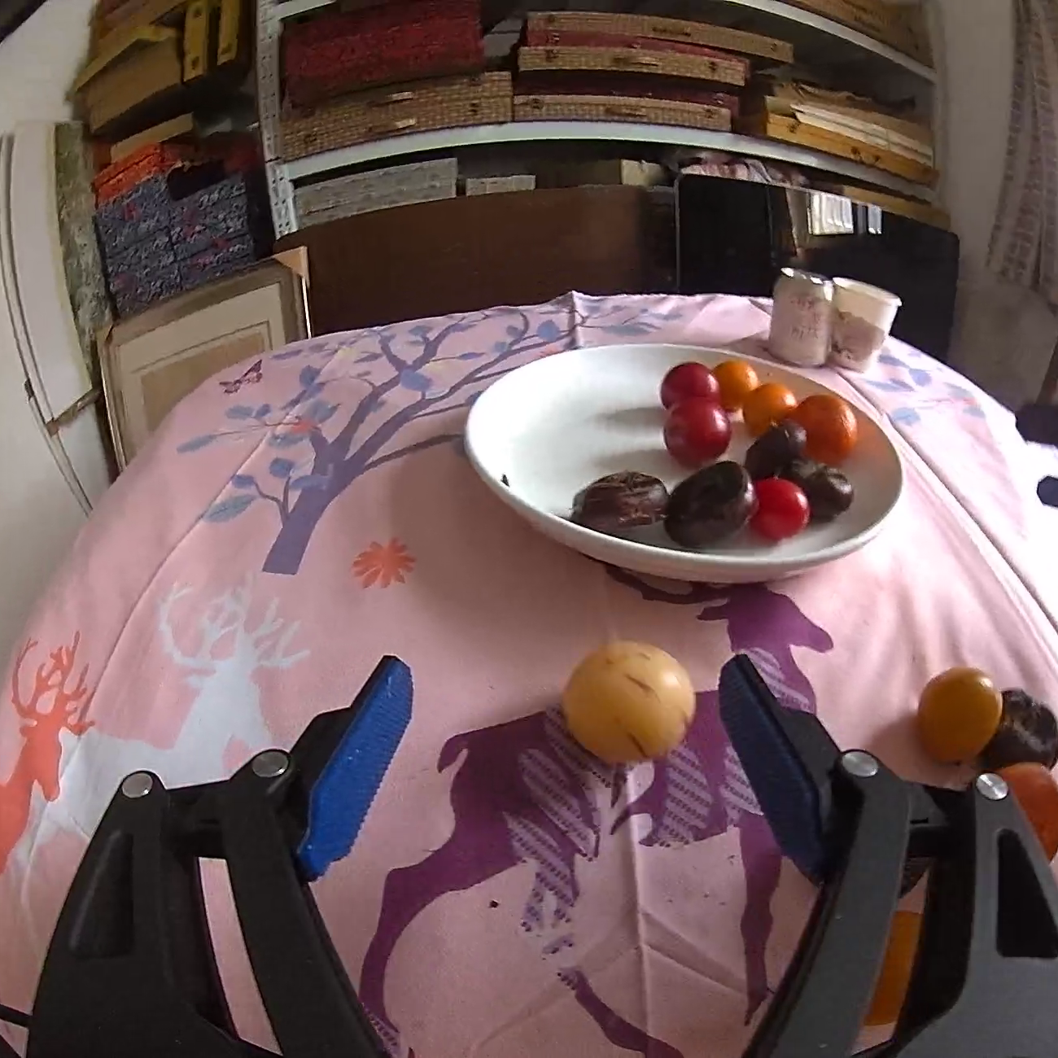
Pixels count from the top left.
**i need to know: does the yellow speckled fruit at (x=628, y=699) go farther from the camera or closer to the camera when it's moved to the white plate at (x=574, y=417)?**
farther

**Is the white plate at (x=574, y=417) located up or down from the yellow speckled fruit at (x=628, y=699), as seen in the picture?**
up

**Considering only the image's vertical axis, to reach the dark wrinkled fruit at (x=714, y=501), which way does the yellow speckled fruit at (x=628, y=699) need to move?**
up

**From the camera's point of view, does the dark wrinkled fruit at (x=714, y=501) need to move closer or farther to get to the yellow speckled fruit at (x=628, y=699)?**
closer

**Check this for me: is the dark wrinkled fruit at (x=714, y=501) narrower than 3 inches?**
yes

